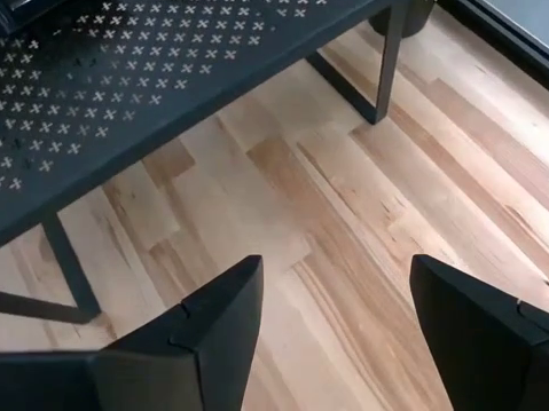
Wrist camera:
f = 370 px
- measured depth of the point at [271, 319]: 11.8 in
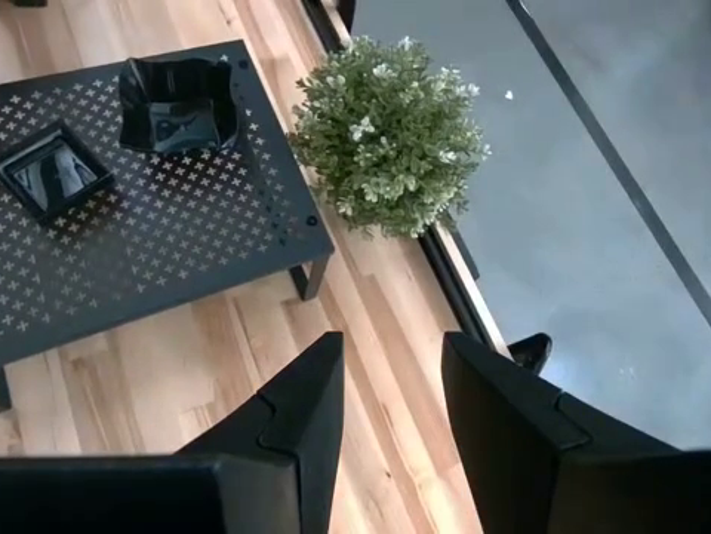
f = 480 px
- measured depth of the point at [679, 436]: 58.0 in
